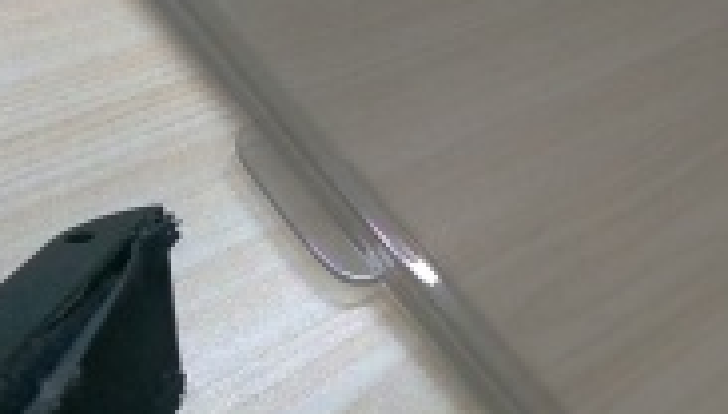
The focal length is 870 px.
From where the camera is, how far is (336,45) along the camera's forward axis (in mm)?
213

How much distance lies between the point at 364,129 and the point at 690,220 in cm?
8.4

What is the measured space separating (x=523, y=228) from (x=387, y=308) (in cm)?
4.0

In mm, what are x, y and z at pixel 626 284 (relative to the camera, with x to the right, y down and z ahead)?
(60, 18, 192)

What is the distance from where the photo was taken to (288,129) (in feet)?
0.64

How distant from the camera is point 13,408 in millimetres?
68

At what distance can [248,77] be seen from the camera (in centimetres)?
20.0

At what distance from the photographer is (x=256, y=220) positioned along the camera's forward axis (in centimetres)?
17.9

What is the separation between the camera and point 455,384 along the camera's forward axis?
16.8cm

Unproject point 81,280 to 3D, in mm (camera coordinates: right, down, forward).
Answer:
(-26, 7, 82)

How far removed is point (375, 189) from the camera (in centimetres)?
19.1

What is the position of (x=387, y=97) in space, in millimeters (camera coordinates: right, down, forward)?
(6, -26, 207)

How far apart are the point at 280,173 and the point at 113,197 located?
0.112 feet

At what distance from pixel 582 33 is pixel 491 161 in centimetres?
6.2

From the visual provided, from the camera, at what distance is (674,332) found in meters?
0.19

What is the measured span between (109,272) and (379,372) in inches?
3.49

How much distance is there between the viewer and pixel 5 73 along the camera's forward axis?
185 mm

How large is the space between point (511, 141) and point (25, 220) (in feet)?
0.36
